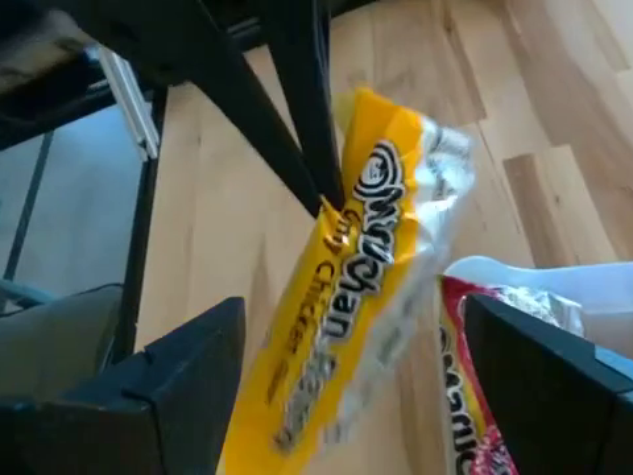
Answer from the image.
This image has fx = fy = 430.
the point at (112, 359) camera distance ... 14 inches
further back: the point at (471, 343) or the point at (561, 352) ... the point at (471, 343)
more distant: the point at (617, 155) or the point at (9, 248) ... the point at (9, 248)
front-most of the point at (70, 209), the point at (340, 322) ... the point at (340, 322)
distance between the point at (70, 209) and the point at (112, 359) ... 65 inches
